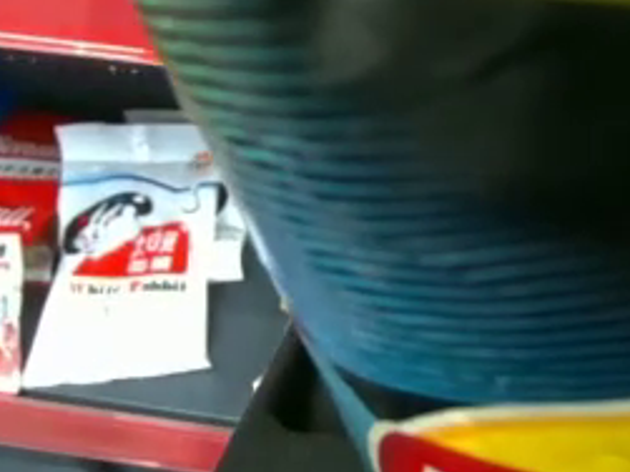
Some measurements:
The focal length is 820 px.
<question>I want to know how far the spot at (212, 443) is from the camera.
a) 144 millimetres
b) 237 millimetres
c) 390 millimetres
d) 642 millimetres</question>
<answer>d) 642 millimetres</answer>
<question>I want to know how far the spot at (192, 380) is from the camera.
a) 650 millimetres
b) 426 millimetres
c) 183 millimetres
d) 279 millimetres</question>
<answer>a) 650 millimetres</answer>
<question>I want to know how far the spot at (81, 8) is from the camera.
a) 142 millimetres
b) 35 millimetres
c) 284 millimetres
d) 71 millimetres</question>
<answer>c) 284 millimetres</answer>
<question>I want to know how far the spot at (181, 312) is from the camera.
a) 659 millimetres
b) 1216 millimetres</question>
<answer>a) 659 millimetres</answer>
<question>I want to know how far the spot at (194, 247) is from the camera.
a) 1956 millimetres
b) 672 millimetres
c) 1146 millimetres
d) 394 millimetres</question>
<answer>b) 672 millimetres</answer>
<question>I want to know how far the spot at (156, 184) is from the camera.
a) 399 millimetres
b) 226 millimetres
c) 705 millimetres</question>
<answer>c) 705 millimetres</answer>
